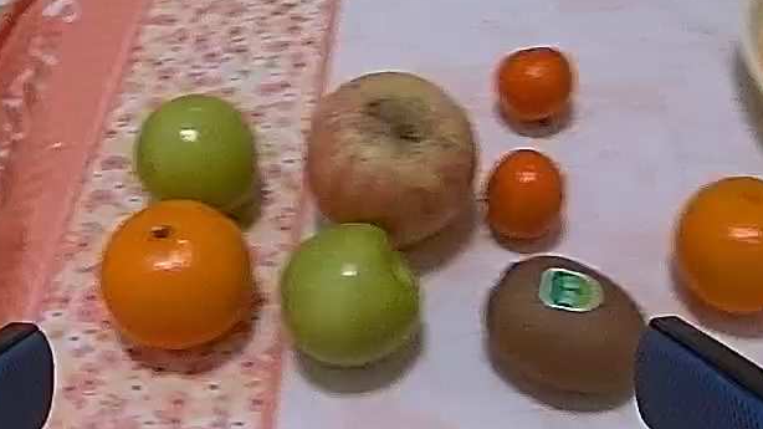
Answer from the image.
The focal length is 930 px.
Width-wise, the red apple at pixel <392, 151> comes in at 6.8 centimeters.
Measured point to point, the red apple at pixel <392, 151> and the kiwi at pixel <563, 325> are 9.3 centimeters apart.
